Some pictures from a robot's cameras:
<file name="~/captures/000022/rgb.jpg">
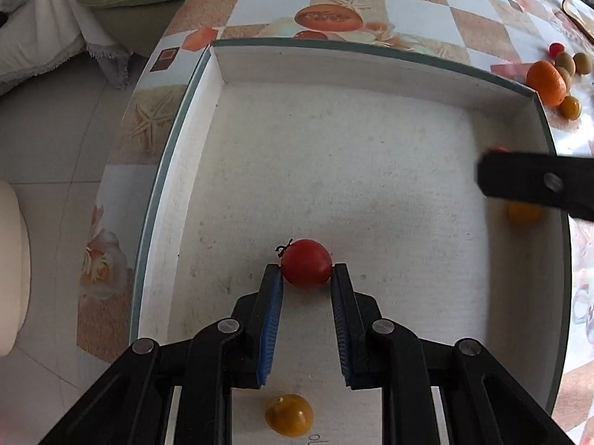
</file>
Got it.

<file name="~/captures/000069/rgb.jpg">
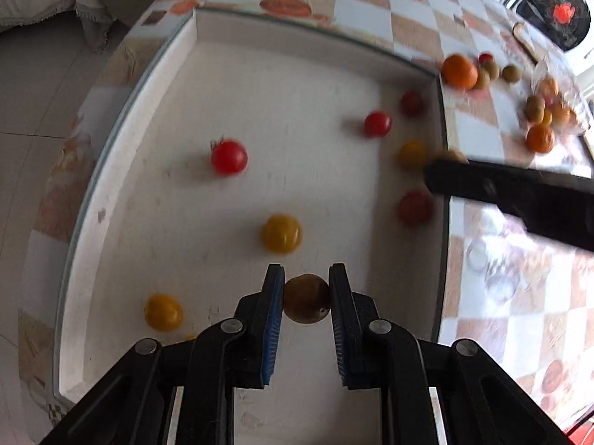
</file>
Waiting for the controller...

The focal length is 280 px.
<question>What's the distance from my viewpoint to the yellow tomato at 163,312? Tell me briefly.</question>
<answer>It's roughly 4.9 inches from the lens.</answer>
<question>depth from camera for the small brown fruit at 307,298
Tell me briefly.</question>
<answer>I'd say 4.3 inches.</answer>
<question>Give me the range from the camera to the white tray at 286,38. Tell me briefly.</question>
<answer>That's 7.8 inches.</answer>
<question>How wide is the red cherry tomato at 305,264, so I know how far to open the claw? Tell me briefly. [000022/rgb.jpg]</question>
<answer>Around 0.9 inches across.</answer>
